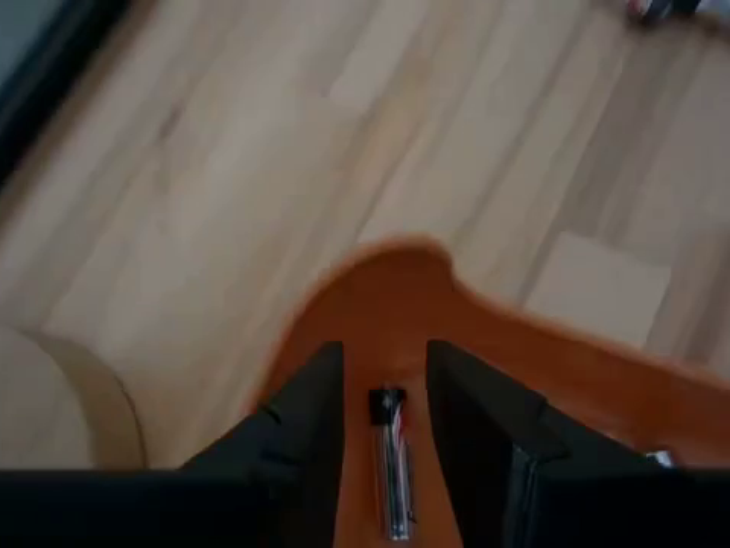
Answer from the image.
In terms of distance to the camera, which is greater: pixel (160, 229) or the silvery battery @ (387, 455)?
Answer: Pixel (160, 229)
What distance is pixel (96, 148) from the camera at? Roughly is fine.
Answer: Roughly 24 cm
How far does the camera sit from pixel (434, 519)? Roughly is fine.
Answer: Roughly 17 cm
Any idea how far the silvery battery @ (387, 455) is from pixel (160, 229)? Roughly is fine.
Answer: Roughly 14 cm
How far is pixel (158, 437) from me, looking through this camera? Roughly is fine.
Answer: Roughly 19 cm
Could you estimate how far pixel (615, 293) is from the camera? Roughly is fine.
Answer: Roughly 19 cm
